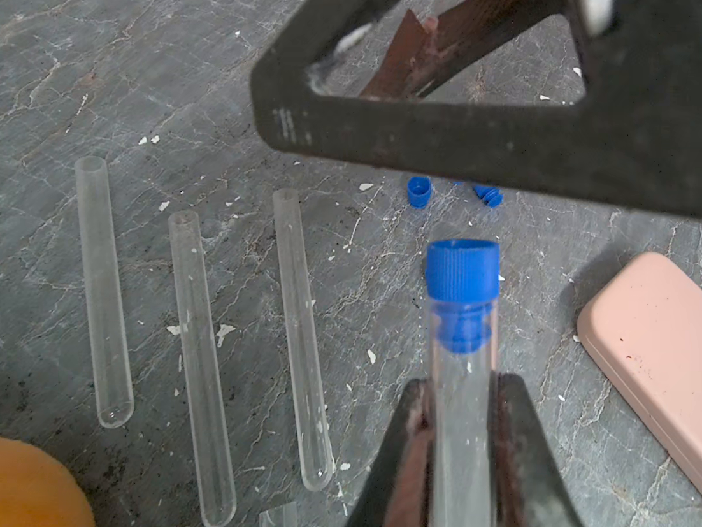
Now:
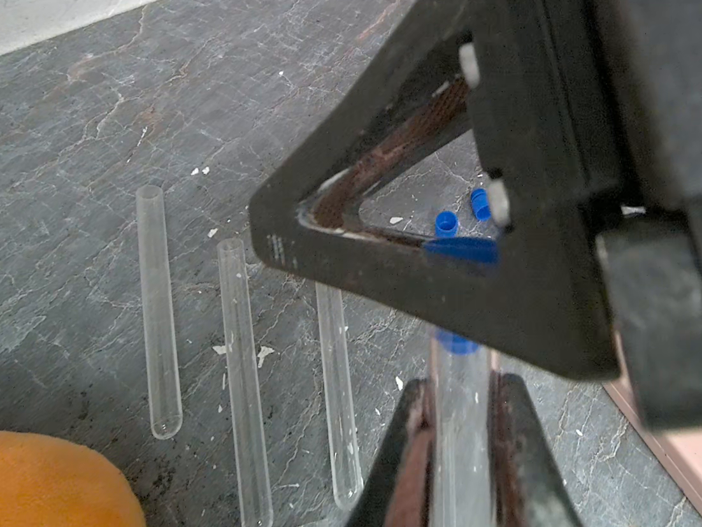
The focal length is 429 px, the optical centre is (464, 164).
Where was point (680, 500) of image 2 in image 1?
[665, 460]
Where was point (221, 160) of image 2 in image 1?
[172, 128]
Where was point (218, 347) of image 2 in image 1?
[172, 327]
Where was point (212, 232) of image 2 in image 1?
[163, 206]
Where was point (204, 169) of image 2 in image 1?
[153, 138]
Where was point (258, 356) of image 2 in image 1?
[218, 335]
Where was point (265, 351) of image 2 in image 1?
[225, 329]
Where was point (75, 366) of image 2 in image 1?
[11, 354]
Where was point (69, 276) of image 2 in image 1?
[1, 257]
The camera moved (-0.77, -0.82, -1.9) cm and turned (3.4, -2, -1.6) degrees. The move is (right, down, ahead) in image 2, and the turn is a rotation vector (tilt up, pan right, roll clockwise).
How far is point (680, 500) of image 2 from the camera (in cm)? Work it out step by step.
Match in image 1: (665, 460)
Lens distortion: small, but non-square pixels can throw off triangulation
Depth ≈ 23.0 cm
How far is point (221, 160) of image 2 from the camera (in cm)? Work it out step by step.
Match in image 1: (172, 128)
Lens distortion: small
With the camera's turn undone = (172, 128) rotated by (-3.4, 2, 1.6) degrees = (195, 146)
Parallax in x = 195 − 221 = -26 px
Pixels from centre = 195 − 464 = -269 px
Depth = (focal length × move right − pixels from centre × move ahead) / parallax = (429 × (-0.77) − (-269) × (-1.9)) / (-26) = (-330.33 − 511.1) / (-26) = -841.43 / (-26) = 32.4 cm
